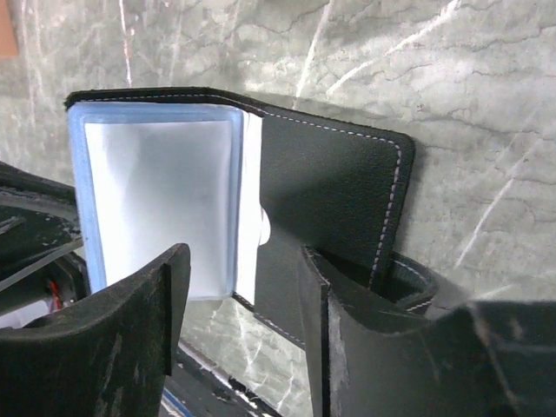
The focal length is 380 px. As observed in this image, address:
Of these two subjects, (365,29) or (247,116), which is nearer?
(365,29)

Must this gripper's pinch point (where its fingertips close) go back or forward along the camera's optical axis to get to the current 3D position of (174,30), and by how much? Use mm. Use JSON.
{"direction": "forward", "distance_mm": 31}

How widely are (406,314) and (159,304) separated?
67mm

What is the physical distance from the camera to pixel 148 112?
0.14 metres

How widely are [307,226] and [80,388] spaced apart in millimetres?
102

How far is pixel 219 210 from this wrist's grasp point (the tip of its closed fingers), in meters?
0.03

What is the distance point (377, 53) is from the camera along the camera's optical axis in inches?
4.69

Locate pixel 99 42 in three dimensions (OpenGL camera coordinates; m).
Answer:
(-0.112, 0.104, -0.229)

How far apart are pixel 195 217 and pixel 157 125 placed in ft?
0.14

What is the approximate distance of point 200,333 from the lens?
24.0 centimetres

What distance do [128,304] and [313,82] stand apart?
0.10 m

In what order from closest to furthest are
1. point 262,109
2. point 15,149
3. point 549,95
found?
1. point 549,95
2. point 262,109
3. point 15,149

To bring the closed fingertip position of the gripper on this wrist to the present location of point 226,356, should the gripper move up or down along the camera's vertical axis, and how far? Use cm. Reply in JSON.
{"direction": "down", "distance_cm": 7.2}

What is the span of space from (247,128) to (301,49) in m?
0.04

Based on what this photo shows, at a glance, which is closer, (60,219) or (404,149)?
(404,149)

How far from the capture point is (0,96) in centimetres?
40.1

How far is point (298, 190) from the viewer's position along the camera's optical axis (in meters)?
0.15

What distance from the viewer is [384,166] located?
0.405 feet

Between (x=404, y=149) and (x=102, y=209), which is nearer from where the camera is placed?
(x=404, y=149)

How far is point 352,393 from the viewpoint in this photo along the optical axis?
70 mm

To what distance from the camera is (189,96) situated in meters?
0.15

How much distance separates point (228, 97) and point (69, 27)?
0.17 m

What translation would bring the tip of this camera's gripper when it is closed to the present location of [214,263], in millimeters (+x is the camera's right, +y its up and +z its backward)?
(-17, -8, -29)

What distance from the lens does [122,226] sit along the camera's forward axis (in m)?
0.16

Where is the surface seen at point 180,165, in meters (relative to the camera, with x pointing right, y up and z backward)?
(-0.040, 0.018, -0.152)

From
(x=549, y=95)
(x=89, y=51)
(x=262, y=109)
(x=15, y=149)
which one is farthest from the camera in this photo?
(x=15, y=149)

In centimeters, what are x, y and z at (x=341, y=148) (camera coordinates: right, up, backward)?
(2.2, 2.1, -13.0)
